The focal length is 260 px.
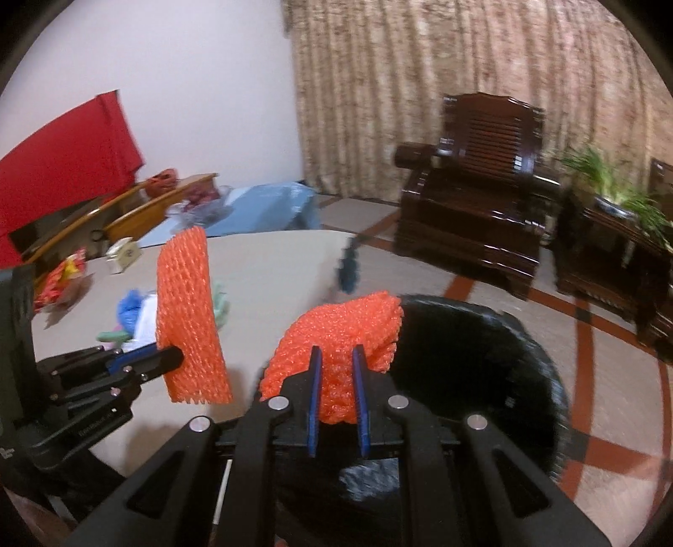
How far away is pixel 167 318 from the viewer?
0.502 ft

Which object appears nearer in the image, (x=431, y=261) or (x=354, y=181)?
(x=431, y=261)

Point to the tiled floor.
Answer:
[610,442]

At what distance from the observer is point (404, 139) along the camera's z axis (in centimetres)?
182.8

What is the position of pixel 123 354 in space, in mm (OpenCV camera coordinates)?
(-157, 50, 138)

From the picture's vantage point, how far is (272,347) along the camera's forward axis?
33.8cm

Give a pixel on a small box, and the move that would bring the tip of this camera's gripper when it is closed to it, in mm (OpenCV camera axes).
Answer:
(124, 255), offset (-681, -139, 491)

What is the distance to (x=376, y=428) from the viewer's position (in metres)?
0.070

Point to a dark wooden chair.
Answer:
(484,202)

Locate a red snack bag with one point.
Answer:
[63, 278]

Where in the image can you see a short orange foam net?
[345,333]

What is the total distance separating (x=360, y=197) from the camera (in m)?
2.378

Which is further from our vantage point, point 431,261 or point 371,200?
point 371,200

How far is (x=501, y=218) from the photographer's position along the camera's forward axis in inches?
37.66

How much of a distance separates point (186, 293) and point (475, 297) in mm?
1196

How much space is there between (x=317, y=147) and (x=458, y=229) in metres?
1.835

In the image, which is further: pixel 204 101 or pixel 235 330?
pixel 204 101

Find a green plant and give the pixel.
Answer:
(623, 189)

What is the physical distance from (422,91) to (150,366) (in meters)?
2.170

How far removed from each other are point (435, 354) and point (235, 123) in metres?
2.290

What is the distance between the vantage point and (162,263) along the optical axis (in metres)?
0.160

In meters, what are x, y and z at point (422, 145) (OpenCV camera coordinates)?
(0.439, -0.724, 1.134)

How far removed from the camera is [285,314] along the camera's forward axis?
0.390m
